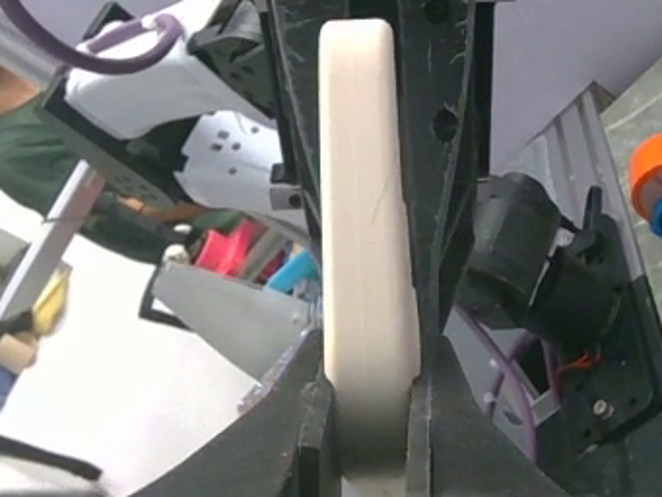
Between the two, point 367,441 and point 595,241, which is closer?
point 367,441

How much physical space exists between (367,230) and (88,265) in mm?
3303

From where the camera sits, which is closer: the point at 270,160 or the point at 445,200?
the point at 445,200

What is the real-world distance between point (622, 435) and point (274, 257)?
0.989 meters

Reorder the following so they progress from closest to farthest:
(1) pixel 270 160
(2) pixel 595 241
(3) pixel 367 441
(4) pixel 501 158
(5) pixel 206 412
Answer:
(3) pixel 367 441 < (1) pixel 270 160 < (2) pixel 595 241 < (4) pixel 501 158 < (5) pixel 206 412

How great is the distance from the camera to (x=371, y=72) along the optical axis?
13.4 centimetres

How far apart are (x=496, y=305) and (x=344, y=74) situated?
0.419 metres

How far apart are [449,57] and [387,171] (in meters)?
0.118

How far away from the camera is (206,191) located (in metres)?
0.599

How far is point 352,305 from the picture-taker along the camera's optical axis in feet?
0.415

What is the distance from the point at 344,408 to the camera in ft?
0.407

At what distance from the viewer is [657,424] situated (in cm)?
49.9

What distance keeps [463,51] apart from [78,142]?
1.307 feet

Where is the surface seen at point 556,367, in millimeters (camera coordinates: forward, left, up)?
(600, -164, -87)

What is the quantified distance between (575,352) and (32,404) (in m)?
2.611

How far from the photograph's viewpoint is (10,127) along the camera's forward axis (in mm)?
1503

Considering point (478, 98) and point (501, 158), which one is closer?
point (478, 98)

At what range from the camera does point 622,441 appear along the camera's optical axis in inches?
20.46

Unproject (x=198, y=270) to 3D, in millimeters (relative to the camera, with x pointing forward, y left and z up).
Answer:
(1118, 168, -29)

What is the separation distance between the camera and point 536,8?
754 millimetres

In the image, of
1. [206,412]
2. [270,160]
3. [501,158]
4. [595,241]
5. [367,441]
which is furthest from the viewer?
[206,412]

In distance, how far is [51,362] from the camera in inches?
118.74

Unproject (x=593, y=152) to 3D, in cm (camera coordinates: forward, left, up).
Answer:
(73.0, -23.4, 8.6)
